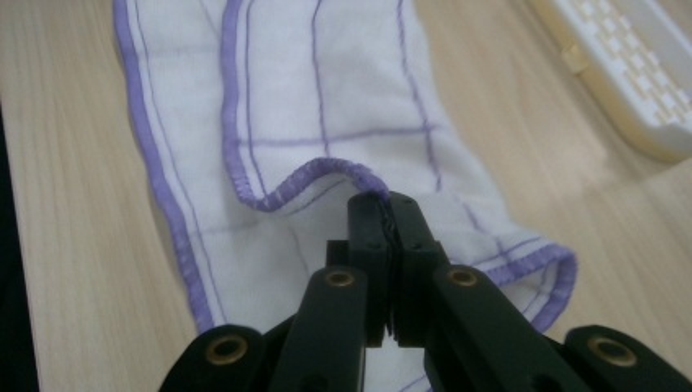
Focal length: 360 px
Do you think the point at column 547, row 180 or the point at column 185, row 142 is closer to the camera? Format: JSON

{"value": "point at column 185, row 142"}

Do you think the point at column 70, row 348 or the point at column 154, row 53 is closer to the camera? Format: JSON

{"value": "point at column 70, row 348"}

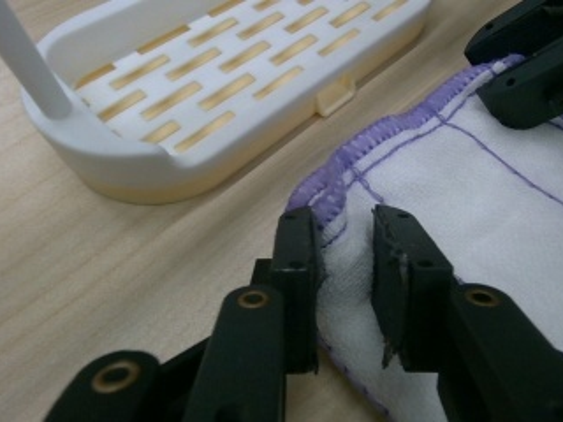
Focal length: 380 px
Do you think the point at column 458, row 352 or the point at column 546, row 88 is closer to the camera? Format: JSON

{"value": "point at column 458, row 352"}

Do you think the point at column 27, row 155 or the point at column 333, row 204 is closer to the camera? Format: JSON

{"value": "point at column 333, row 204"}

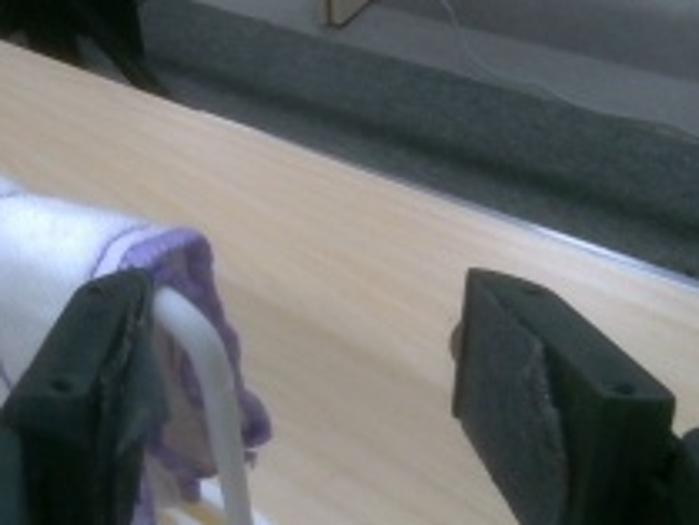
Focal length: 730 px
Do you think the point at column 563, row 513 or the point at column 282, row 479 is closer to the camera? Format: JSON

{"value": "point at column 563, row 513"}

Do you think the point at column 476, row 369 or the point at column 255, row 208 is closer to the camera? Format: JSON

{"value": "point at column 476, row 369"}

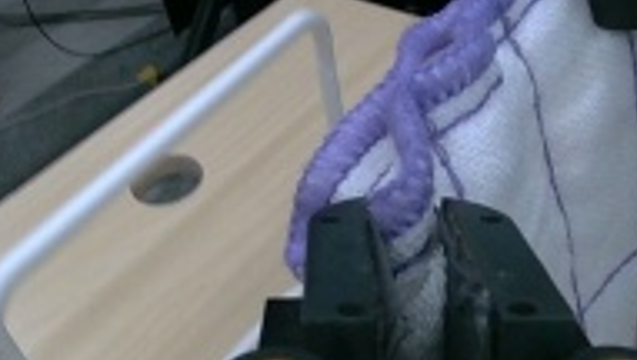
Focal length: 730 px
Do you think the point at column 388, row 221 or the point at column 268, row 268 is closer to the camera? Format: JSON

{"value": "point at column 388, row 221"}

Do you think the point at column 221, row 241 or the point at column 431, row 85 is closer to the camera? Format: JSON

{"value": "point at column 431, row 85"}

